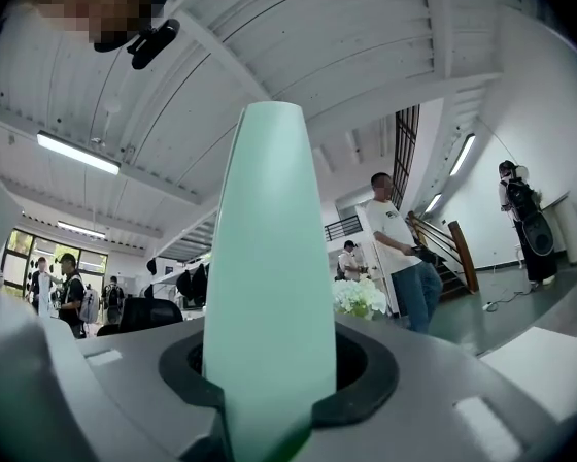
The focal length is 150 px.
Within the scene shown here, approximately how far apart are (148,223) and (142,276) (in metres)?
2.273

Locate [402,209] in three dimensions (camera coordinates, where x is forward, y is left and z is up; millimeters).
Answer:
(4424, -3665, 673)

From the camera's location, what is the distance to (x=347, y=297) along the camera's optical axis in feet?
1.018

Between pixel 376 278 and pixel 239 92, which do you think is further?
pixel 376 278

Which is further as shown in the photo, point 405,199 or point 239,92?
point 405,199

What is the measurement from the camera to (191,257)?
2273 mm

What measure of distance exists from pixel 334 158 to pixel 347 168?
1.087 m

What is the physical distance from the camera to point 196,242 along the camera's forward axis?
1.785 meters

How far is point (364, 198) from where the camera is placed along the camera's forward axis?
7.222m

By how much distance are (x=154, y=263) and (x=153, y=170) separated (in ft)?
4.574

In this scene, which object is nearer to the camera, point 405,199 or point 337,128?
point 337,128

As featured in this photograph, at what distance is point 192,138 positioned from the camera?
1.495 metres

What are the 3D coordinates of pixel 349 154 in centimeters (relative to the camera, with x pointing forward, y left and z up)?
(630.3, -274.2, 338.5)

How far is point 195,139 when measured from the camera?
59.83 inches

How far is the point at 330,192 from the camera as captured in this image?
737.3cm

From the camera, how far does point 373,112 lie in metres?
1.338

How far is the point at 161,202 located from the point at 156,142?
1.352 m
